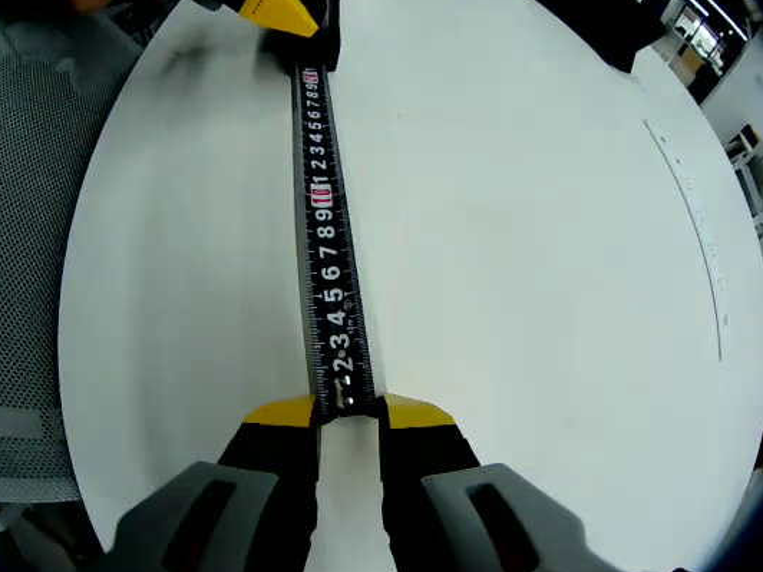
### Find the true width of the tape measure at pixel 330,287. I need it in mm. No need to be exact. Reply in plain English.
Close to 25 mm.

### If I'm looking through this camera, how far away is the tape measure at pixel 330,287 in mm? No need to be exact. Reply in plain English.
Its depth is about 128 mm.

